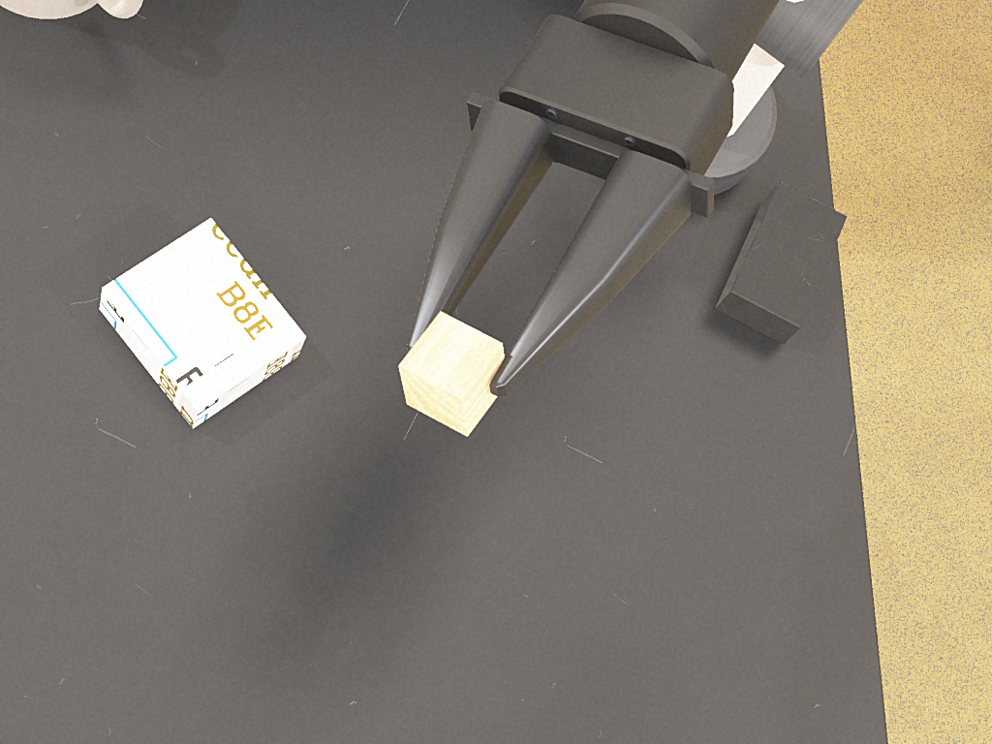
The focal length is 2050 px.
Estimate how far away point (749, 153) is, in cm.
116.6
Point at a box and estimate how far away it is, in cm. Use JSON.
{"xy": [201, 322], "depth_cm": 106.0}
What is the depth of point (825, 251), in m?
1.164
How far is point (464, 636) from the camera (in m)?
1.068
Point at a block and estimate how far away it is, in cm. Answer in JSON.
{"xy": [451, 373], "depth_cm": 75.2}
